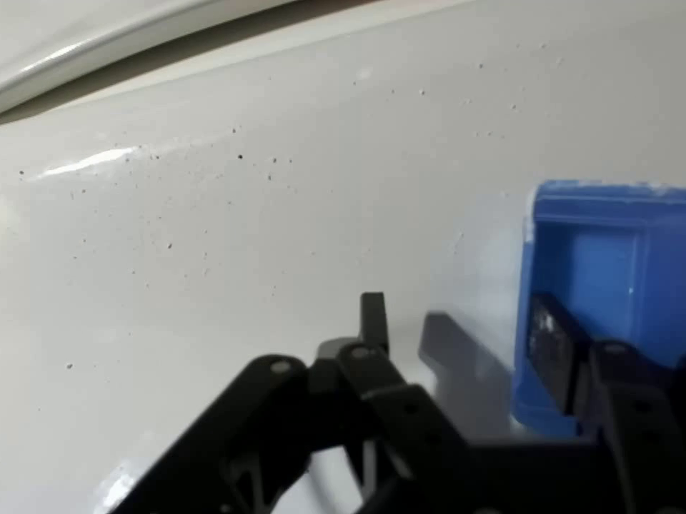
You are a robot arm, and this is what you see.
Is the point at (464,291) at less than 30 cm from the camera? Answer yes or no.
yes

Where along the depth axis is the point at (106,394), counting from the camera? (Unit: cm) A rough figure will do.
21

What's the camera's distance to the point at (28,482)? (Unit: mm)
214

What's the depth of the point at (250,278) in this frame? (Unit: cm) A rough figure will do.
21

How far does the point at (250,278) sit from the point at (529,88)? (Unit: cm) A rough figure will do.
13

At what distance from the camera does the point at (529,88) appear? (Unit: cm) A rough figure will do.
20

